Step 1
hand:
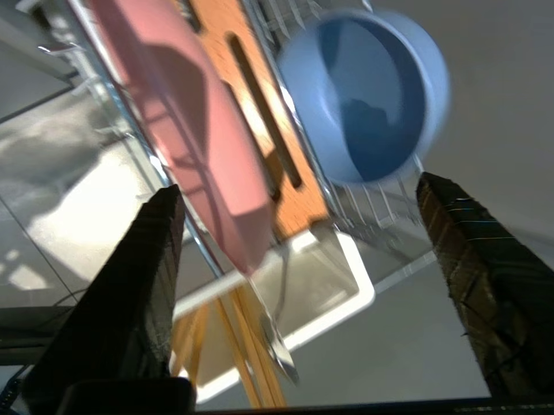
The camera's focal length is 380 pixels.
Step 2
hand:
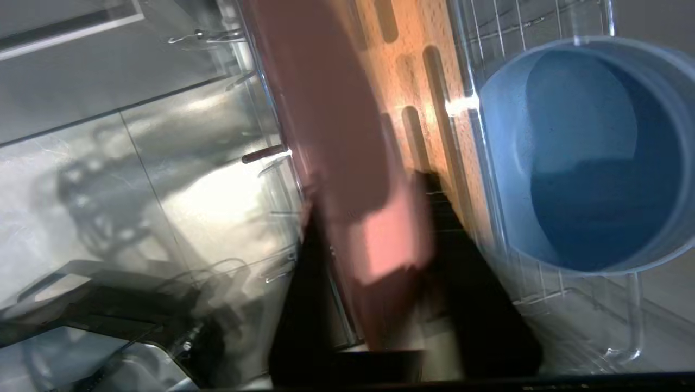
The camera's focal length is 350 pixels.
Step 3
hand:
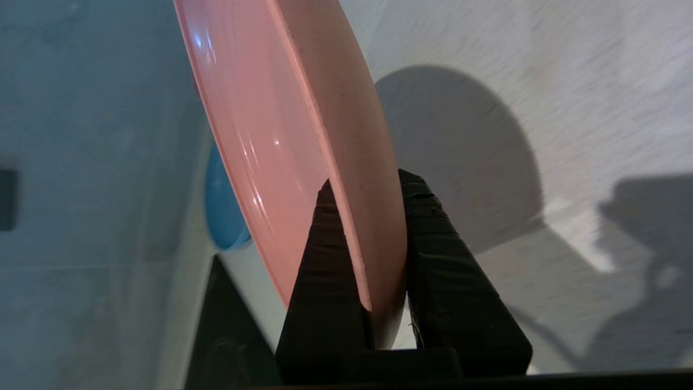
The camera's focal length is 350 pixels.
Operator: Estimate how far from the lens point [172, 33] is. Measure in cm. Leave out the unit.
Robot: 55.0
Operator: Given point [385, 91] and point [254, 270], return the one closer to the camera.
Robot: point [385, 91]
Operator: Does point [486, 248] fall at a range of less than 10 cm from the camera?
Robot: No
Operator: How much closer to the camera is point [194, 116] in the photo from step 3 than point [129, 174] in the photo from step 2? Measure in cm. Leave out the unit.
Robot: 11.4
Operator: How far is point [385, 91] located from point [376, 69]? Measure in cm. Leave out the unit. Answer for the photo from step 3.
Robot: 3.1
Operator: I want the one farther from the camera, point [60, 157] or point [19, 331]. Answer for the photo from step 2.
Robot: point [60, 157]
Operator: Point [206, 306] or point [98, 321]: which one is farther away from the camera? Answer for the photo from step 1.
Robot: point [206, 306]
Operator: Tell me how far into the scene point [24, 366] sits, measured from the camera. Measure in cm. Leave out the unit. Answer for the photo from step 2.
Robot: 54.1
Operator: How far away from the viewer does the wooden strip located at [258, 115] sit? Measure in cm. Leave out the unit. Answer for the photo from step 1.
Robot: 22.6
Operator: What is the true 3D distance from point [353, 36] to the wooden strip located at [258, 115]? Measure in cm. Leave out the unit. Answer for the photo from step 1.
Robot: 7.4
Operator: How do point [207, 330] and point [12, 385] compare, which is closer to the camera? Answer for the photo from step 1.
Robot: point [207, 330]
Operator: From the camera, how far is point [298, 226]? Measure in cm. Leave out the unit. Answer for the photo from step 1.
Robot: 24.2
